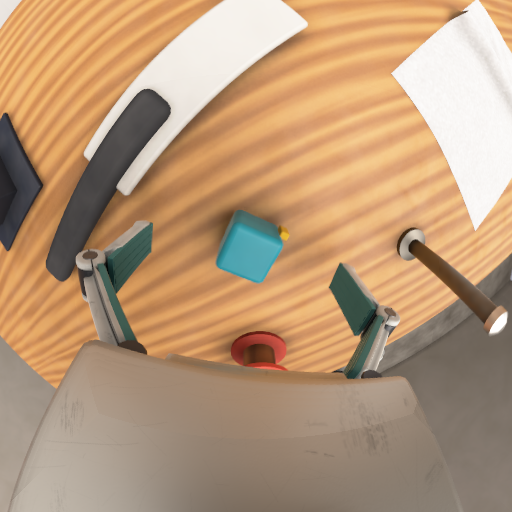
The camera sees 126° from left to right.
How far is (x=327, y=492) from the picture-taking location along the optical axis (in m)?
0.03

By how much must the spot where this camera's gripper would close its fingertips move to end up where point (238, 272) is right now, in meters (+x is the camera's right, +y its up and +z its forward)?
(-0.006, -0.012, -0.001)

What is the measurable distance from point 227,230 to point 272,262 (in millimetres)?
43

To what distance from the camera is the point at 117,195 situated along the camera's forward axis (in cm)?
17.8

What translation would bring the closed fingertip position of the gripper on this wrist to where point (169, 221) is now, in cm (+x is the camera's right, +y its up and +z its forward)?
(-6.8, 3.0, 2.0)

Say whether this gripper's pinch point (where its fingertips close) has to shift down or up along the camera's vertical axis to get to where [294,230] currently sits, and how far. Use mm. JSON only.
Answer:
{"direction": "up", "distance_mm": 23}

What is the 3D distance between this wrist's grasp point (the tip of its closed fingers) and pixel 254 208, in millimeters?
44

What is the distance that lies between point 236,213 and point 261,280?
0.06 meters

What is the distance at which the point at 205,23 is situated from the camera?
0.343 feet

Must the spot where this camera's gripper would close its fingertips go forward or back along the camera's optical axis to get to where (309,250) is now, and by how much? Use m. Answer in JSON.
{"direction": "forward", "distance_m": 0.037}

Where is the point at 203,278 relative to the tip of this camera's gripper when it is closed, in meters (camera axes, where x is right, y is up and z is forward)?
(-0.043, -0.021, 0.047)

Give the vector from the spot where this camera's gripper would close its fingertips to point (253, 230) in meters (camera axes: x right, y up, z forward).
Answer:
(0.005, 0.018, -0.014)

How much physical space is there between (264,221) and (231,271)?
49 mm

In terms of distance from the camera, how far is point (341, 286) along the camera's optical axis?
16.6cm

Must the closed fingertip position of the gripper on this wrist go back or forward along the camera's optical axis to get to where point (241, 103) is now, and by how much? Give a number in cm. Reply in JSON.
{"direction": "back", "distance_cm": 2.2}

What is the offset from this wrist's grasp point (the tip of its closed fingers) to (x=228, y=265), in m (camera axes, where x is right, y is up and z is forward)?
(-0.013, -0.006, -0.004)

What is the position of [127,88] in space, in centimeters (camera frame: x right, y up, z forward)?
(-9.7, 12.6, 12.5)

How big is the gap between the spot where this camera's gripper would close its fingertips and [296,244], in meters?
0.06

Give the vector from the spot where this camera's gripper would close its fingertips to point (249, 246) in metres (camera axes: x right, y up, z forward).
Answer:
(0.003, 0.007, -0.011)

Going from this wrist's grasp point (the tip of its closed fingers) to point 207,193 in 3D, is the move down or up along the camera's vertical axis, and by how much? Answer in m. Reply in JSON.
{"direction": "up", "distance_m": 0.051}
